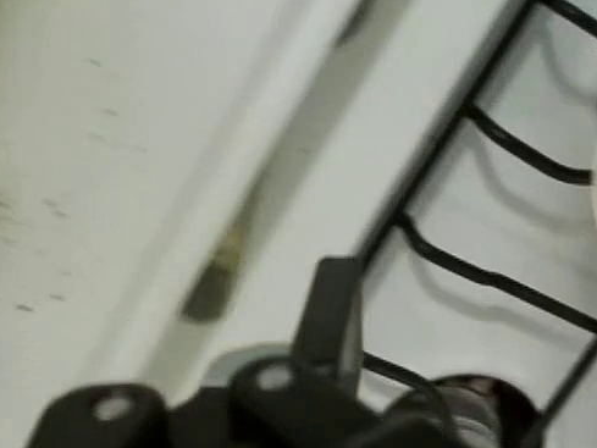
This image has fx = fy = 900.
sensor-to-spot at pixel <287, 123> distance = 13 inches
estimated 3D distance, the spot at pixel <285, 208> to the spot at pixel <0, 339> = 5 inches
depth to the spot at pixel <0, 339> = 14 inches
